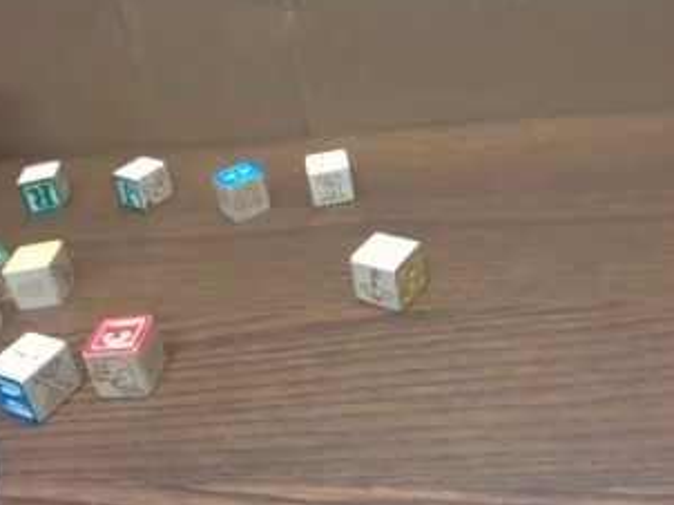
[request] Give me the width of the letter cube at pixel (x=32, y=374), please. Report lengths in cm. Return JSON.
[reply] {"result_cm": 4.2}
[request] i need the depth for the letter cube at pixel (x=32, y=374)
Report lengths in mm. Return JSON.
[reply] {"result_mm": 360}
